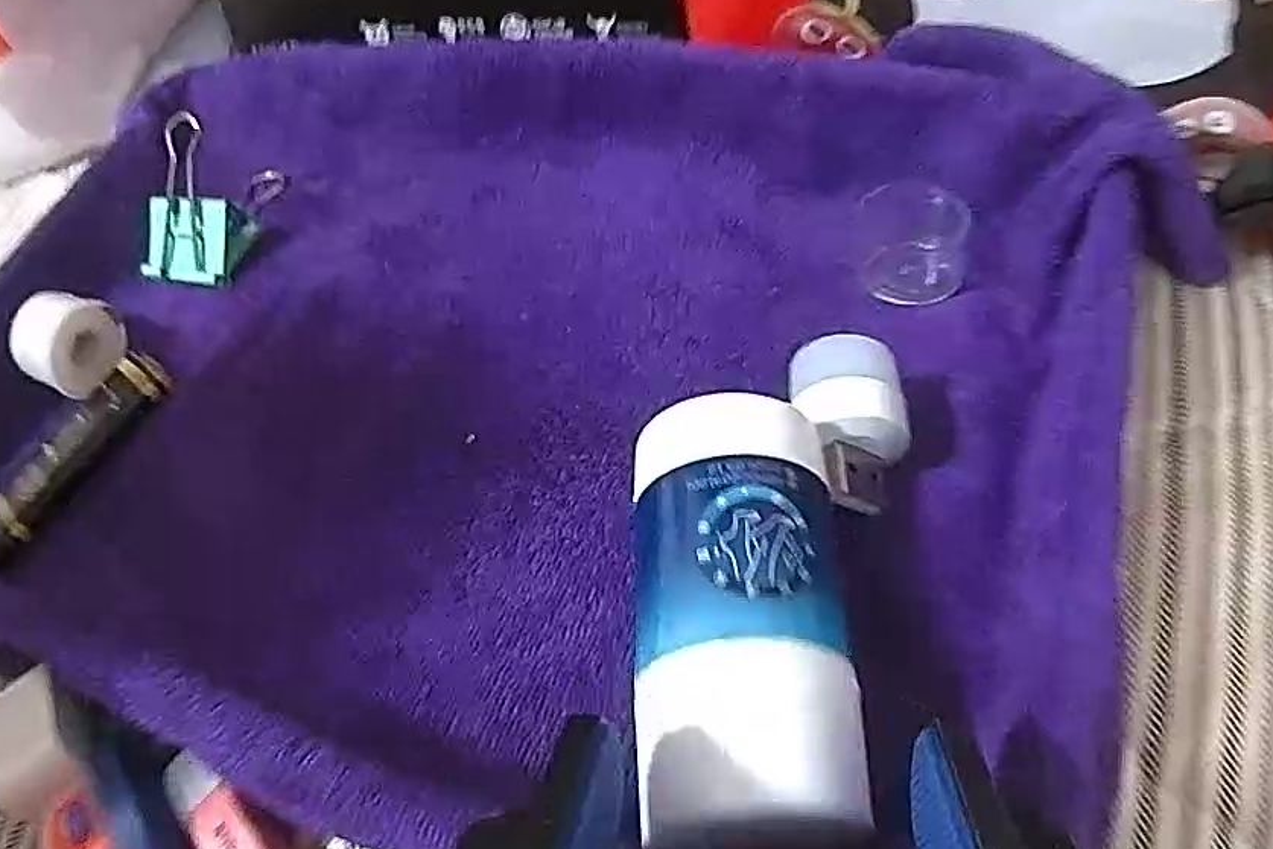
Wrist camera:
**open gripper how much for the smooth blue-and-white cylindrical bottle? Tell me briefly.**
It's about 33 mm across.

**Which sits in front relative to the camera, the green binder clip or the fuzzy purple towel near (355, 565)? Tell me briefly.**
Looks like the fuzzy purple towel.

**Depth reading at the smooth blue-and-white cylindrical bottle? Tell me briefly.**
It's 130 mm away.

